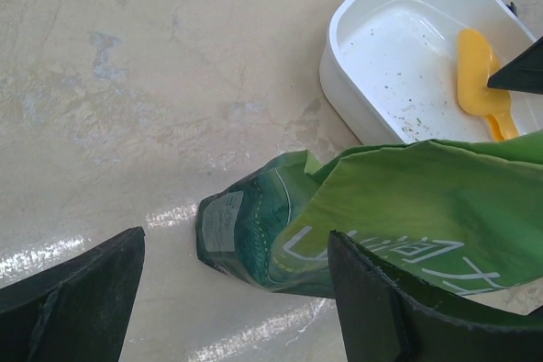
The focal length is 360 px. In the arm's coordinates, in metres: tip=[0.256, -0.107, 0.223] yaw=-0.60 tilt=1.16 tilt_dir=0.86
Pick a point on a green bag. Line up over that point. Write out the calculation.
Green bag: at (449, 211)
Going straight down, the gripper lands at: (187, 267)
Gap right in the image ~ 0.088 m
Gap up in the image ~ 0.011 m
Image right, in the arm's axes = (cos(yaw), sin(yaw)) = (cos(-0.60), sin(-0.60)) = (0.825, -0.565)
Image up, in the arm's axes = (-sin(yaw), cos(yaw)) = (0.565, 0.825)
Move = gap right * image right + gap up * image up = 0.088 * (0.825, -0.565) + 0.011 * (0.565, 0.825) = (0.079, -0.041) m
Goal = tip + move = (0.256, -0.107) + (0.079, -0.041) = (0.335, -0.148) m
Distance to move = sqrt(0.079**2 + (-0.041)**2) = 0.089 m
Already lined up (within 0.02 m)? 0.089 >= 0.02, so no
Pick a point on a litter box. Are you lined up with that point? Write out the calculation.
Litter box: at (389, 62)
Going straight down, the gripper lands at: (187, 267)
Gap right in the image ~ 0.253 m
Gap up in the image ~ 0.271 m
Image right, in the arm's axes = (cos(yaw), sin(yaw)) = (cos(-0.60), sin(-0.60)) = (0.825, -0.565)
Image up, in the arm's axes = (-sin(yaw), cos(yaw)) = (0.565, 0.825)
Move = gap right * image right + gap up * image up = 0.253 * (0.825, -0.565) + 0.271 * (0.565, 0.825) = (0.362, 0.081) m
Goal = tip + move = (0.256, -0.107) + (0.362, 0.081) = (0.618, -0.026) m
Distance to move = sqrt(0.362**2 + 0.081**2) = 0.371 m
Lined up (within 0.02 m)? 0.371 >= 0.02, so no
